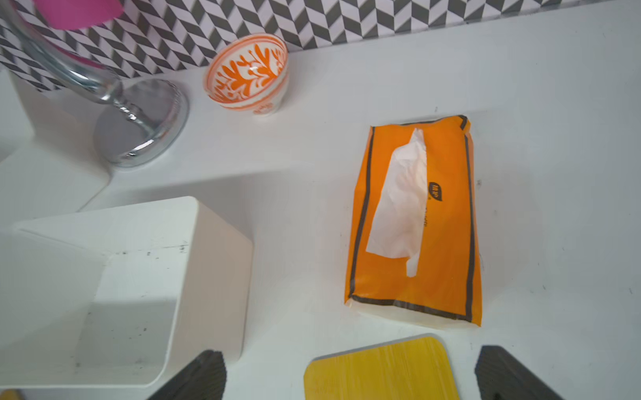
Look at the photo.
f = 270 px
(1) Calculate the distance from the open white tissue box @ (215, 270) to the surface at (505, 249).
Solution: 261 millimetres
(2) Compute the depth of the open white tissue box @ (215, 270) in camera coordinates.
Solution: 228 millimetres
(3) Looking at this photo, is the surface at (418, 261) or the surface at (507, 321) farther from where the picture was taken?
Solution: the surface at (507, 321)
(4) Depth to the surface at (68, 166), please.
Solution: 368 millimetres
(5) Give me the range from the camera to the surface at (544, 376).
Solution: 192 millimetres
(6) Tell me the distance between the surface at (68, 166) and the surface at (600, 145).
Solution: 628 millimetres
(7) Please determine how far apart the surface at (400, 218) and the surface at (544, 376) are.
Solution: 161 millimetres
